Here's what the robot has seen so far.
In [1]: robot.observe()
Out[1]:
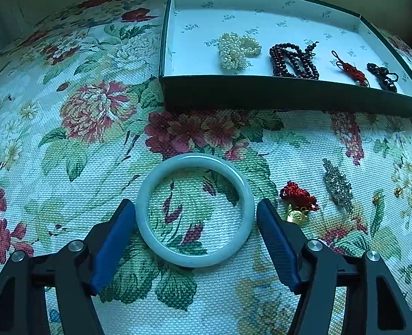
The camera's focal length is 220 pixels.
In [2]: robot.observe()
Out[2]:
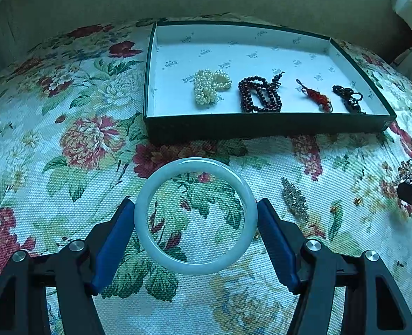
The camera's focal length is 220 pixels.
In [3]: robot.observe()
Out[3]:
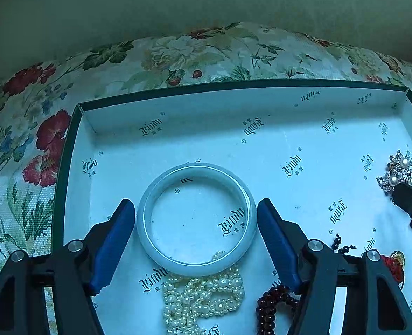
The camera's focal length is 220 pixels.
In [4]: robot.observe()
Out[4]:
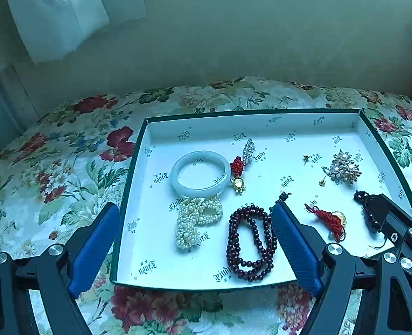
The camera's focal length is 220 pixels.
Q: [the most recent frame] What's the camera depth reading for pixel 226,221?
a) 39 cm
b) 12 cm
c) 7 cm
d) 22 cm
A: d) 22 cm
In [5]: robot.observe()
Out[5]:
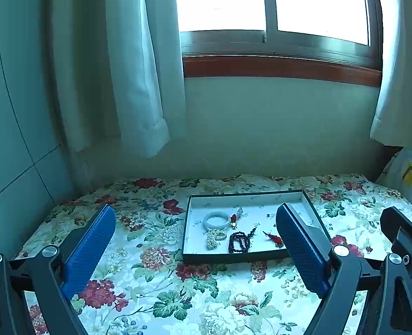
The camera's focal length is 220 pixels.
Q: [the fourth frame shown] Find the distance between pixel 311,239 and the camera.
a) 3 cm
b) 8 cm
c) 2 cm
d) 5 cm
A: b) 8 cm
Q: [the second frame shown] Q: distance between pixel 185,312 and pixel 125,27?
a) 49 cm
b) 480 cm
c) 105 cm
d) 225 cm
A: a) 49 cm
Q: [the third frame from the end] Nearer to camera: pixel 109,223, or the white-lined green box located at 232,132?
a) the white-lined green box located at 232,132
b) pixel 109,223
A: b) pixel 109,223
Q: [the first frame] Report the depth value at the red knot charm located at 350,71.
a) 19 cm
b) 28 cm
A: a) 19 cm
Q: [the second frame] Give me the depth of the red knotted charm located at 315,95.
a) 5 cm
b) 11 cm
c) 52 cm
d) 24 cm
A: d) 24 cm
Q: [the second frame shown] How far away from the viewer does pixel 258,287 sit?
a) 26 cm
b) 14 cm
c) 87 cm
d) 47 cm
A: b) 14 cm
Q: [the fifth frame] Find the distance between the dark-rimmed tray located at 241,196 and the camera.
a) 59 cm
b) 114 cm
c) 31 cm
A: a) 59 cm
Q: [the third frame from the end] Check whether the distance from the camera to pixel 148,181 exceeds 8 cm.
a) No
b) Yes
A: b) Yes
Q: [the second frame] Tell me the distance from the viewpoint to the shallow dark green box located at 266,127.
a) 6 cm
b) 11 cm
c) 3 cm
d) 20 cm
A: d) 20 cm
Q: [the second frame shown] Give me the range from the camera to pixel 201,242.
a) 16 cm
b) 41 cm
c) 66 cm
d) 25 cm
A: a) 16 cm
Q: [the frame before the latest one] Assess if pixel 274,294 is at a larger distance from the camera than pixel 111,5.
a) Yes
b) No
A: b) No
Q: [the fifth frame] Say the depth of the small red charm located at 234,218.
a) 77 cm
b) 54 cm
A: b) 54 cm
